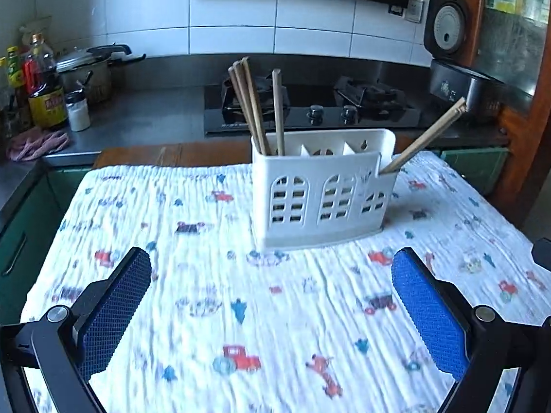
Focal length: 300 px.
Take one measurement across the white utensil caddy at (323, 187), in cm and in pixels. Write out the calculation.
Actual span ≈ 15.6 cm
Edge pixels: (322, 131), (326, 245)
Span in the image = √((326 − 322)² + (245 − 131)²) = 114 px
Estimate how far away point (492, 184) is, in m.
0.96
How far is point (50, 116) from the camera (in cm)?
67.8
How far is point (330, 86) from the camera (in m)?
1.18
